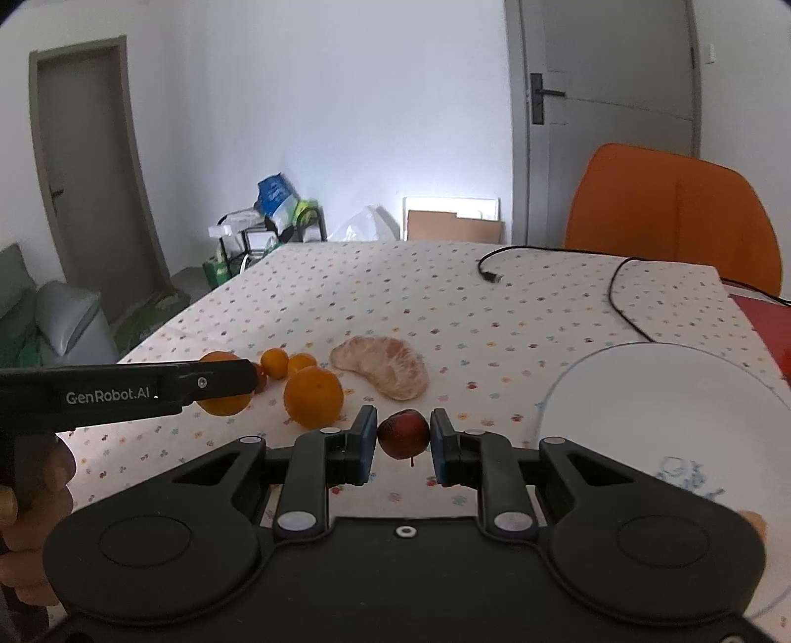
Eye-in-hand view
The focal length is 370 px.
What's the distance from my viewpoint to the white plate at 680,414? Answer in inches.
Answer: approximately 8.0 inches
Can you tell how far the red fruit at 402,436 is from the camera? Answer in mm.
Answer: approximately 123 millimetres
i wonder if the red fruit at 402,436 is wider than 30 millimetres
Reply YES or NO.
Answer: NO
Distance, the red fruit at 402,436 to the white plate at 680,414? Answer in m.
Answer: approximately 0.214 metres
